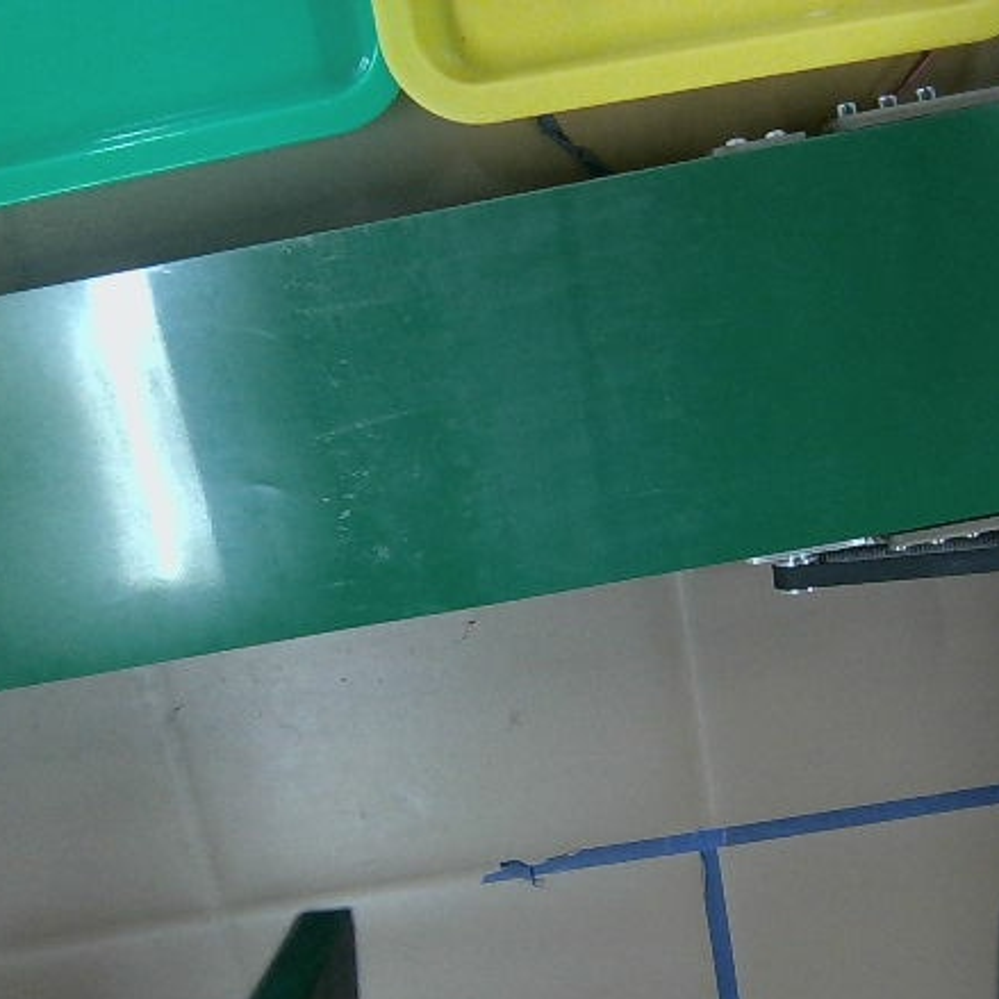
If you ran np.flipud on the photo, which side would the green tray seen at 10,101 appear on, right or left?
left
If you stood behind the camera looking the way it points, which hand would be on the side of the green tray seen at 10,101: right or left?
left
